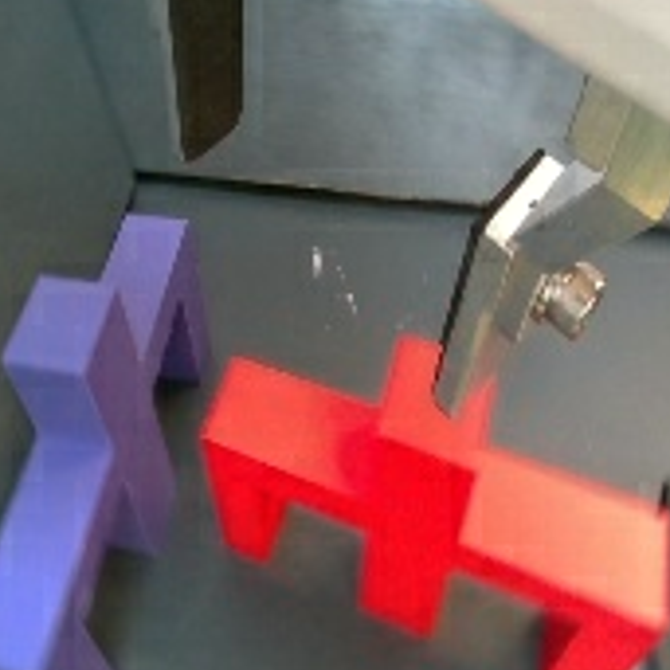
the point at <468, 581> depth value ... 26 cm.
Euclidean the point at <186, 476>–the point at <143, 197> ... 16 cm.
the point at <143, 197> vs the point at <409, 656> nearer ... The point at <409, 656>.
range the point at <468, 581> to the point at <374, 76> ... 22 cm.
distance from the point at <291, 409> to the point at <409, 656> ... 9 cm.
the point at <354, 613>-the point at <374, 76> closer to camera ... The point at <354, 613>.
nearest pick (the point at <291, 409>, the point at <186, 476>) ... The point at <291, 409>.
